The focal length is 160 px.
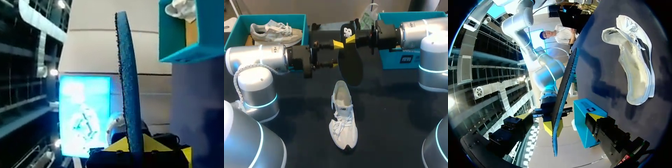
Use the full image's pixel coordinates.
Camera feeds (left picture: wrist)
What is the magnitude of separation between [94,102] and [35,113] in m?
4.17

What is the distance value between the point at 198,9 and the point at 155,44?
6.117 feet

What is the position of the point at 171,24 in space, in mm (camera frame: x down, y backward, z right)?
(-279, -649, 271)

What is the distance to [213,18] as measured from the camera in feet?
0.95

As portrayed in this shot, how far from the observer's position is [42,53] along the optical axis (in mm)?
5180

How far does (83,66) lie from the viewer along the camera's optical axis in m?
1.98

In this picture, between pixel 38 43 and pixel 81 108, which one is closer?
pixel 81 108

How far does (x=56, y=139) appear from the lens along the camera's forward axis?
5883 mm

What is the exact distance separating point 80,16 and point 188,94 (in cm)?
203.6

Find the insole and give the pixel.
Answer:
[126,81]

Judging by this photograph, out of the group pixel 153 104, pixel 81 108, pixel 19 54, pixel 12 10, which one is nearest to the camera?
pixel 81 108

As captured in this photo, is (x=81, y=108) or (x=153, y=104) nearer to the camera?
(x=81, y=108)

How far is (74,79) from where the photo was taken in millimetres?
1861

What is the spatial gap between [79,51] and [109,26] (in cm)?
56.6

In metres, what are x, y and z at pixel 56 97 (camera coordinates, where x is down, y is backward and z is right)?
(0.552, -5.972, -2.255)

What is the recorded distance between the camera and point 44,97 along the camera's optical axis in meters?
5.92

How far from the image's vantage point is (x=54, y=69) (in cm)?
594.1

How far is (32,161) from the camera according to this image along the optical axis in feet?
15.14
